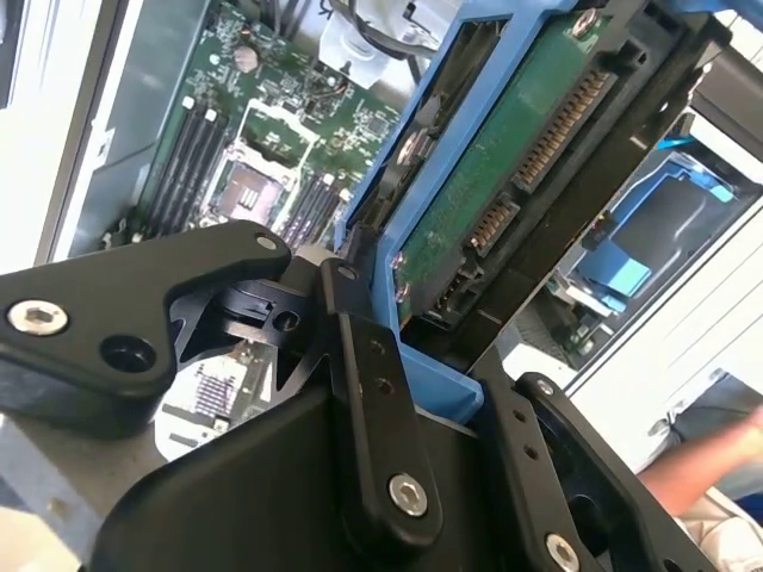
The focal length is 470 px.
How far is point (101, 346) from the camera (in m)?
0.066
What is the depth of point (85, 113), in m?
0.291
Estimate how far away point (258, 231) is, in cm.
11.0
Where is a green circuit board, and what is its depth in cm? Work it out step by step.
Position in the image: (552, 66)
Edges: (407, 290), (573, 35)
Size in the image = sqrt((573 - 407)**2 + (290 - 35)**2) = 304 px
Real size ~ 6.8 cm
Distance from the camera = focal length * real size / size in the image = 470 * 6.8 / 304 = 10.5 cm
